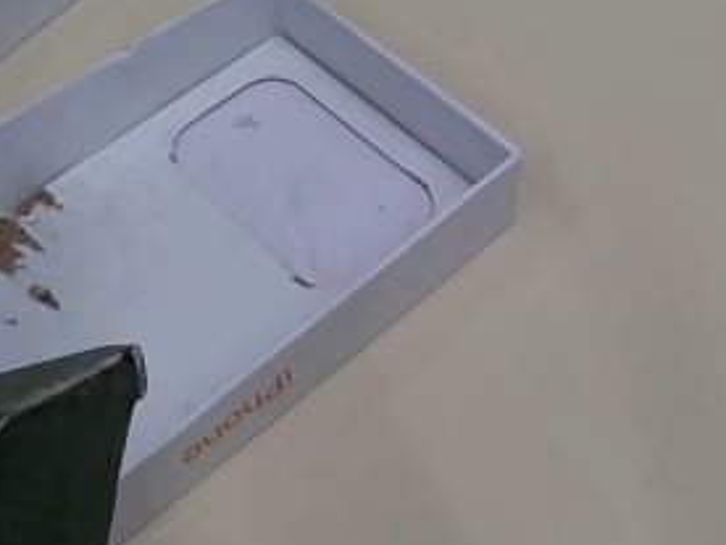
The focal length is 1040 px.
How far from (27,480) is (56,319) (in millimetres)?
194

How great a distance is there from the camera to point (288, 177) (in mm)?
284

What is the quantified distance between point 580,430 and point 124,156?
146 mm

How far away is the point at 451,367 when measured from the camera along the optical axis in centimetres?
25.0

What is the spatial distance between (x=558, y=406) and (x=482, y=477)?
0.03 metres

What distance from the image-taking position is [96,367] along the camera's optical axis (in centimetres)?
9.4

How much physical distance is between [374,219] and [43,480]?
7.79 inches

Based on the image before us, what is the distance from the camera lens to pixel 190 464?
9.00 inches

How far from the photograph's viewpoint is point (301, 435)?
24.2cm

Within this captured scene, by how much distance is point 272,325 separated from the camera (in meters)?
0.26

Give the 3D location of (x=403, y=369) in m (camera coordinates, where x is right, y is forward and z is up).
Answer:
(0.010, 0.250, -0.023)

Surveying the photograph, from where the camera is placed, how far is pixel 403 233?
0.883 feet

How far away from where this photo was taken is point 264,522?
0.23 m

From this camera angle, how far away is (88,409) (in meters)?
0.09

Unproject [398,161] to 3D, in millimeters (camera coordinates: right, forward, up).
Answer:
(10, 281, 30)

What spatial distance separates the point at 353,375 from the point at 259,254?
44 mm

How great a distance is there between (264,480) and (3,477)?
0.17m

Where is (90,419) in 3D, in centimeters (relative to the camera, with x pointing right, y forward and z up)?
(-2.3, 8.9, -1.2)
